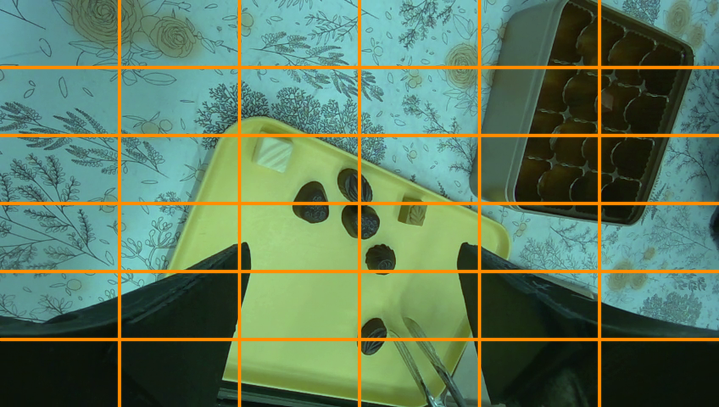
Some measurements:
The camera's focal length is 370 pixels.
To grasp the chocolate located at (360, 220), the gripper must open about 33 millimetres.
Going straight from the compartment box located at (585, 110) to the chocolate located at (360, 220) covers 237 millimetres.
